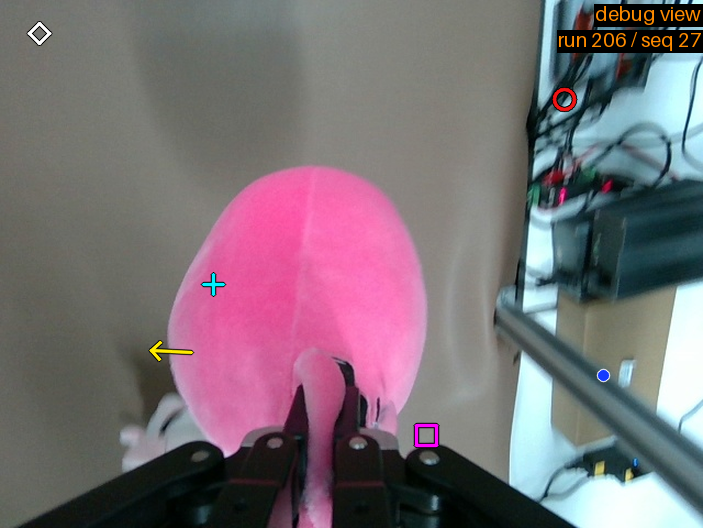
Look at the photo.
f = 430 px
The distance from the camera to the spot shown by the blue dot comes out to 50 centimetres.
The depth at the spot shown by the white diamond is 42 centimetres.
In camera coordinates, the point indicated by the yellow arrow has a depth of 58 centimetres.
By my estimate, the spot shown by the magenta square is 75 centimetres from the camera.
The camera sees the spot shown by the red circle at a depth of 57 centimetres.
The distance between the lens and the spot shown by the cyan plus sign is 19 centimetres.
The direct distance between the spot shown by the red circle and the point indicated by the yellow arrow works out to 66 centimetres.
